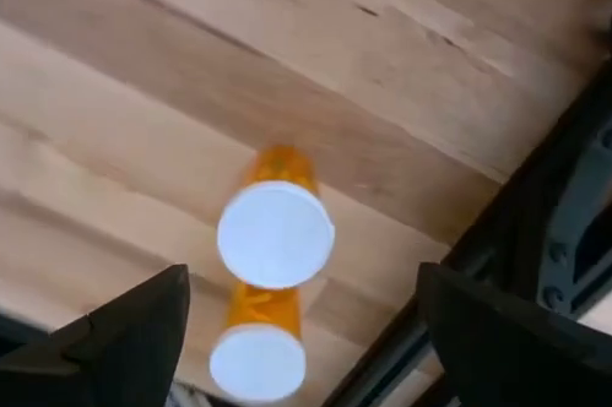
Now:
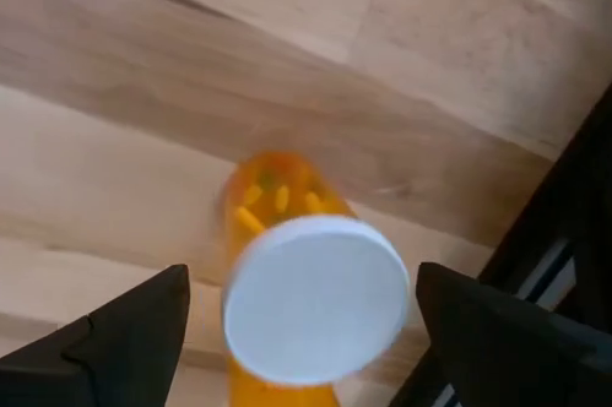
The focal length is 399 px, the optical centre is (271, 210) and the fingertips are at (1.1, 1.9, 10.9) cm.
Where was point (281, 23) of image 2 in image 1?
[298, 63]
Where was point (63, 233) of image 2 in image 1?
[141, 181]
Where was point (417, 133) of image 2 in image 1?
[391, 148]
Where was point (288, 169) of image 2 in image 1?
[290, 159]
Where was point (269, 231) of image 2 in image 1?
[252, 184]
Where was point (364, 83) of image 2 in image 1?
[352, 107]
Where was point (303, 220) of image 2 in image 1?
[273, 181]
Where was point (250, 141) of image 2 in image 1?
[268, 137]
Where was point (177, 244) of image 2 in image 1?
[211, 199]
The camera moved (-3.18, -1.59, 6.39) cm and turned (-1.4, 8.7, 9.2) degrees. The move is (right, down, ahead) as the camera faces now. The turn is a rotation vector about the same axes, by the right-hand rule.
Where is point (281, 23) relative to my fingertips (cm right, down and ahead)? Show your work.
Same point in image 1: (298, 63)
Lens distortion: small
Corrected for the turn = (298, 63) rotated by (1.4, -8.7, -9.2) degrees = (212, 53)
Shift in x = 212 - 281 = -69 px
Pixels from centre = 212 - 271 = -59 px
Depth = (focal length × move right - pixels from centre × move ahead) / shift = (399 × (-3.18) - (-59) × 6.39) / (-69) = (-1268.82 - (-377.01)) / (-69) = -891.81 / (-69) = 12.9 cm
Right of the camera = (x - centre x) × depth / focal length = (281 - 271) × 12.9 / 399 = 0.3 cm
Down from the camera = (y - centre y) × depth / focal length = (23 - 210) × 12.9 / 399 = -6.0 cm
From the fingertips = (right, down, depth) - fingertips = (0.3, -6.0, 12.9) - (1.1, 1.9, 10.9) = (-0.8, -7.9, 2.0) cm
Between the fingers? no
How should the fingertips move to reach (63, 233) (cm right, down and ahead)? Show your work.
Same point in image 1: (141, 181)
Lens distortion: small
Corrected for the turn = (141, 181) rotated by (1.4, -8.7, -9.2) degrees = (66, 197)
Shift in y = 197 - 233 = -36 px
Pixels from centre = 197 - 210 = -13 px
Depth = (focal length × move down - pixels from centre × move ahead) / shift = (399 × (-1.59) - (-13) × 6.39) / (-36) = (-634.41 - (-83.07)) / (-36) = -551.34 / (-36) = 15.3 cm
Right of the camera = (x - centre x) × depth / focal length = (63 - 271) × 15.3 / 399 = -8.0 cm
Down from the camera = (y - centre y) × depth / focal length = (233 - 210) × 15.3 / 399 = 0.9 cm
From the fingertips = (right, down, depth) - fingertips = (-8.0, 0.9, 15.3) - (1.1, 1.9, 10.9) = (-9.1, -1.0, 4.4) cm
Between the fingers? no
